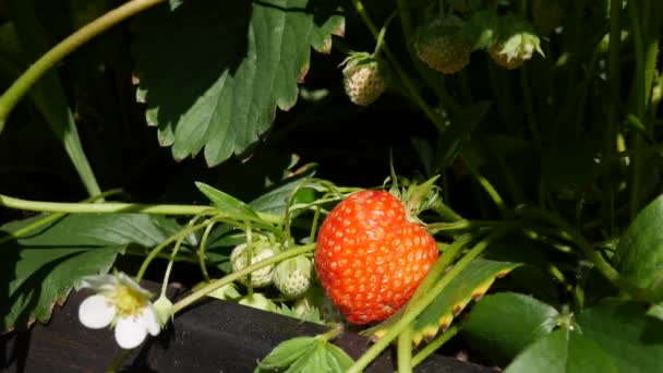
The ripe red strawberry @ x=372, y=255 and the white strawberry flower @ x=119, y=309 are 69 millimetres apart.
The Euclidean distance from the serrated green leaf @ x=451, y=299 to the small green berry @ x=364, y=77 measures 85 millimetres.
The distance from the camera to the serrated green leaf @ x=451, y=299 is 367 millimetres.
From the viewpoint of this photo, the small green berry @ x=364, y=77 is 422 millimetres away.
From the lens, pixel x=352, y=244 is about 386 millimetres away.
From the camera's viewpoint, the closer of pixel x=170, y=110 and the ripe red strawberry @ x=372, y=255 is the ripe red strawberry @ x=372, y=255.
